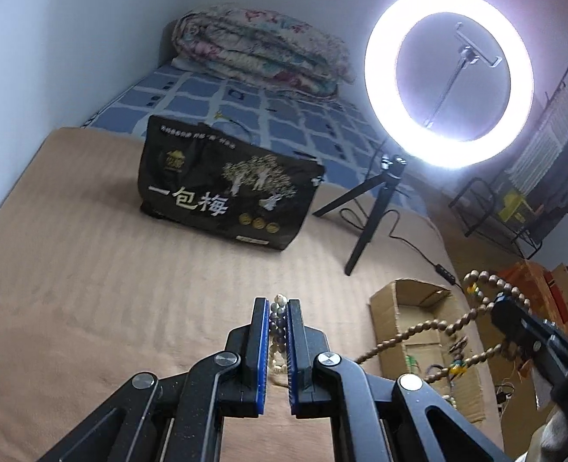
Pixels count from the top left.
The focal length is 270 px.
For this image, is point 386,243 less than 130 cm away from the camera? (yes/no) yes
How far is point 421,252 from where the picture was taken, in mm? 581 mm, roughly.
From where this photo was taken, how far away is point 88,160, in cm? Somewhere near 36.5 cm.
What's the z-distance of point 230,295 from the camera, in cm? That's 32.5 cm.
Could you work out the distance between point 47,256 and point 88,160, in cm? Roughly 20.6 cm.
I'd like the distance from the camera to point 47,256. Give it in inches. Depth: 9.4 in.
